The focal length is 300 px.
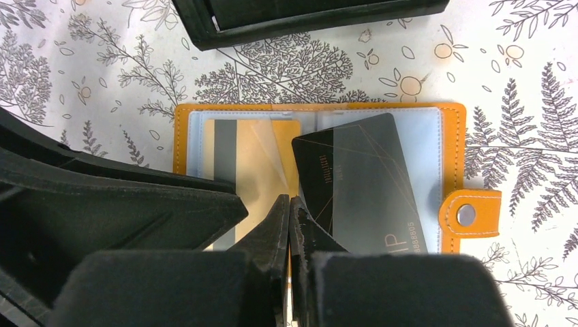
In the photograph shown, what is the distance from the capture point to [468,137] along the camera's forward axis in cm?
15.2

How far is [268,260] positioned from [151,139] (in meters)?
0.145

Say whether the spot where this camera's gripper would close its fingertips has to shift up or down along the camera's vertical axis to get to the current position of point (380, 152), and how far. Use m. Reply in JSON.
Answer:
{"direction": "up", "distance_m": 0.025}

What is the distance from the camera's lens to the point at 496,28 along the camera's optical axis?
0.490ft

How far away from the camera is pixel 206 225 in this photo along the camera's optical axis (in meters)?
0.135

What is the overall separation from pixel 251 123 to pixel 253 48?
0.150 ft

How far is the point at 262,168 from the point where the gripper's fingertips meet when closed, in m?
0.026

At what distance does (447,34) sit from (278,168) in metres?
0.114

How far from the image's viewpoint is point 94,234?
11.2 centimetres

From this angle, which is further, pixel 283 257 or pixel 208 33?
pixel 208 33

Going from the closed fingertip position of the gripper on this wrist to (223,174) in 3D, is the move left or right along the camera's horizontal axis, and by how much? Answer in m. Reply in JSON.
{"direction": "left", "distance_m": 0.037}

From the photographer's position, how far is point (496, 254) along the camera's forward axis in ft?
0.489

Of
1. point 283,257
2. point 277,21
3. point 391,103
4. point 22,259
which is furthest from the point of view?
point 391,103

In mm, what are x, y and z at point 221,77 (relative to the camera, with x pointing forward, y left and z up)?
(176, 42, 54)

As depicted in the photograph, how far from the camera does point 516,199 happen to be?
0.147 meters

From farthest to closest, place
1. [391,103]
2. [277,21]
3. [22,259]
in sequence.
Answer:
1. [391,103]
2. [277,21]
3. [22,259]

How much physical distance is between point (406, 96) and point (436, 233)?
0.240 feet

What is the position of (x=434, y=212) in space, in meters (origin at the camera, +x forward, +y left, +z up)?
(0.150, -0.073, -0.024)

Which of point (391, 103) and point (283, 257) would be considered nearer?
point (283, 257)

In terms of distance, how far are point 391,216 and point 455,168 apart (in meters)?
0.042

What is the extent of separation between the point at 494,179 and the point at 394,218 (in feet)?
0.180

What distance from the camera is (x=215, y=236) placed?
13.8 cm

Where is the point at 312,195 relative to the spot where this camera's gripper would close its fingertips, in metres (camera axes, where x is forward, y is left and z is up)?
(0.007, -0.012, 0.003)

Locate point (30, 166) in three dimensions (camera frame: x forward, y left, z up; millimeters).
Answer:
(99, 89, 0)

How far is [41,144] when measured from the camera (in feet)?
0.393

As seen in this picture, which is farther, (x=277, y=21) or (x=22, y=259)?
(x=277, y=21)

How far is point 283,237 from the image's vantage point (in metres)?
0.091
